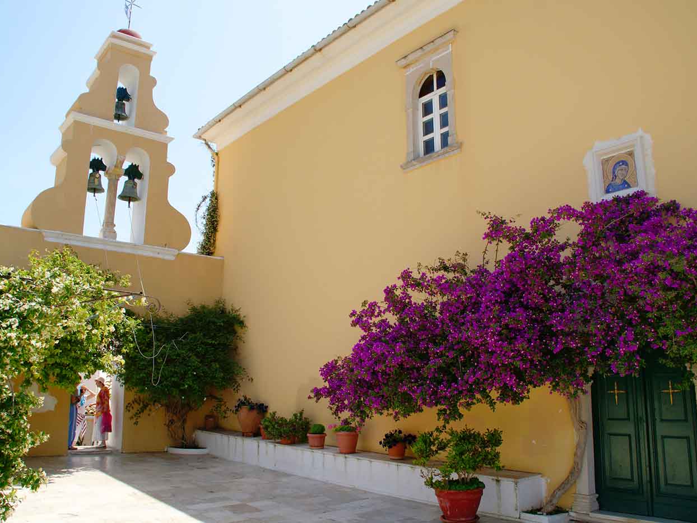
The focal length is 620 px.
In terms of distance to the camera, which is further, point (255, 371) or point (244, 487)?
point (255, 371)

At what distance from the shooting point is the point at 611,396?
688 centimetres

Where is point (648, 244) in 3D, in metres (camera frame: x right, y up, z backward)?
(2.56, 0.15, -5.34)

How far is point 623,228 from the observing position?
624cm

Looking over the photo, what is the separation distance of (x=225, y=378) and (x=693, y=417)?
8.59 metres

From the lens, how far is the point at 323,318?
1063cm

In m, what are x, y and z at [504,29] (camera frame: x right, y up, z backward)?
(2.11, 3.15, -8.44)

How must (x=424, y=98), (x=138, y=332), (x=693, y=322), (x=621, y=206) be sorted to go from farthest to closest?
(x=138, y=332) → (x=424, y=98) → (x=621, y=206) → (x=693, y=322)

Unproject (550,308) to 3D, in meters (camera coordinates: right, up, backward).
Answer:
(1.96, -0.45, -6.06)

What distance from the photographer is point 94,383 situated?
55.2ft

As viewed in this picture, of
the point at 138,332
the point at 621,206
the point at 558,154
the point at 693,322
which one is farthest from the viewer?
the point at 138,332

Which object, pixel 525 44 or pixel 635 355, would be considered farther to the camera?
pixel 525 44

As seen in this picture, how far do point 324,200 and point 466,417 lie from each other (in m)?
4.75

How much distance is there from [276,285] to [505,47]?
609 centimetres

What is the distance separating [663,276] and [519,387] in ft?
5.74

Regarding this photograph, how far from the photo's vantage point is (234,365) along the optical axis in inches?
495

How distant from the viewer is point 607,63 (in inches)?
285

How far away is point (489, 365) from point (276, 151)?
790cm

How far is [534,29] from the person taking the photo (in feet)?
26.5

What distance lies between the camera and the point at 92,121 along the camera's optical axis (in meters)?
12.1

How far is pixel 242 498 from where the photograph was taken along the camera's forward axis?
799 centimetres

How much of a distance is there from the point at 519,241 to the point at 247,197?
26.1 ft

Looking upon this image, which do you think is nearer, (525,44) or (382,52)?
(525,44)
